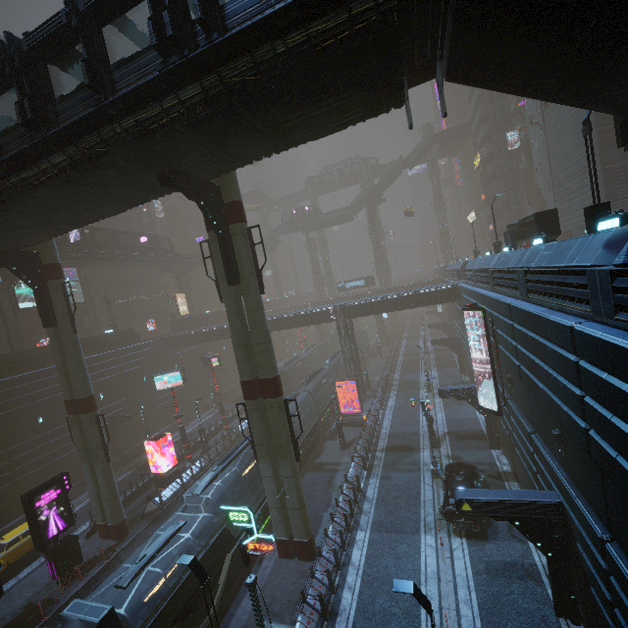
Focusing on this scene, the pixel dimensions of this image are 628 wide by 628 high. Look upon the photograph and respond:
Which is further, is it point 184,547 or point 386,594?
point 184,547

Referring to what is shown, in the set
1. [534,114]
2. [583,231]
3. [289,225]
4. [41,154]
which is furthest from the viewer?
[289,225]

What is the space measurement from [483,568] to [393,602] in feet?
14.7

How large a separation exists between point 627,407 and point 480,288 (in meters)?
17.2

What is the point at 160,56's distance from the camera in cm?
904

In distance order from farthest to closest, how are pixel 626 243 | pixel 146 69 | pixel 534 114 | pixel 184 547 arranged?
pixel 534 114
pixel 184 547
pixel 146 69
pixel 626 243

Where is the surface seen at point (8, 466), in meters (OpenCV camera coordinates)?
(-26.43, 13.20, 27.16)

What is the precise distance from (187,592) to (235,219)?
16.6 meters

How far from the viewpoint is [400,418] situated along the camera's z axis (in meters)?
31.3

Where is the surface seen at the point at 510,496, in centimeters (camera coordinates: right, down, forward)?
(751, 695, 1199)

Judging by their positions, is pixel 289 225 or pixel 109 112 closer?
pixel 109 112

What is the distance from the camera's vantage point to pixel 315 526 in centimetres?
1923

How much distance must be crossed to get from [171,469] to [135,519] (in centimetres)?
437

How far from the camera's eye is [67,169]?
11.7m

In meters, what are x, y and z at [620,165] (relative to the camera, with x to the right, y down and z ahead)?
(23.61, -11.44, 24.17)

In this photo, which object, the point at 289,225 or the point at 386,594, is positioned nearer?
the point at 386,594

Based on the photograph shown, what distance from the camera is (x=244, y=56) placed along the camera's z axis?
867 centimetres

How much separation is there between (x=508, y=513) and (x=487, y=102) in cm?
5793

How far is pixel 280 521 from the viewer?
17.0 metres

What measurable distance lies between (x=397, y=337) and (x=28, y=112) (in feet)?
218

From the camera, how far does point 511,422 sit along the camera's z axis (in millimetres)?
17656

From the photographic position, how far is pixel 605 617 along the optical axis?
9.23 m

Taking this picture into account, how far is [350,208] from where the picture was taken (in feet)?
220
